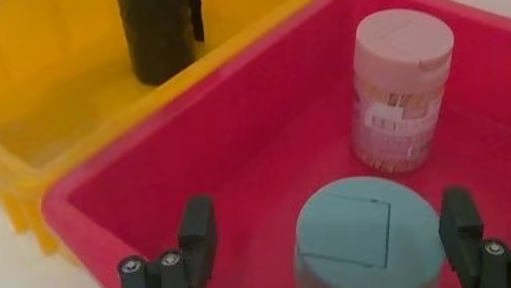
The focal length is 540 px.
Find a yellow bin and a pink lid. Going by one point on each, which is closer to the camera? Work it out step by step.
Yellow bin: at (7, 80), depth ≈ 35.9 cm
Pink lid: at (403, 45), depth ≈ 26.6 cm
Comparison: 26.6 < 35.9
Closer to the camera: pink lid
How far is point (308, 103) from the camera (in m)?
0.348
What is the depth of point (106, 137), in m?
0.230
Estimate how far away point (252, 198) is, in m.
0.293
